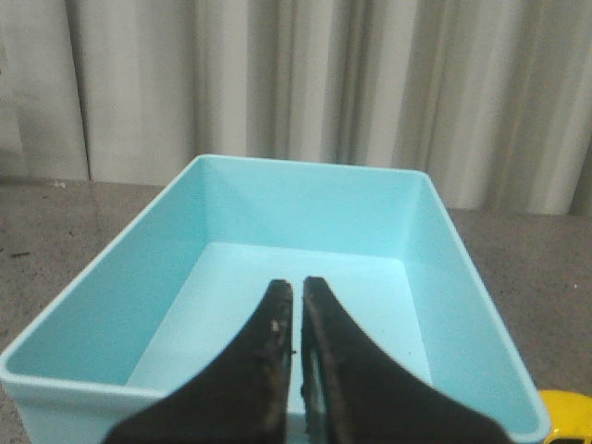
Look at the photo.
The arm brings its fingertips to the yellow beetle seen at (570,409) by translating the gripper 6.6 inches to the right, 5.6 inches down and 4.6 inches forward.
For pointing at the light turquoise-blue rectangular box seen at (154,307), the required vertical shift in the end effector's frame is down.
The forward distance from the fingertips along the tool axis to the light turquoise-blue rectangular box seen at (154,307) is 8.3 inches.
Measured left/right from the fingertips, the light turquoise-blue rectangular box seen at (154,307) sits 4.2 inches to the left.
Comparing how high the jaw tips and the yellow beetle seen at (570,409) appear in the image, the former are higher.
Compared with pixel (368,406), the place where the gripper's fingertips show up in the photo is higher.
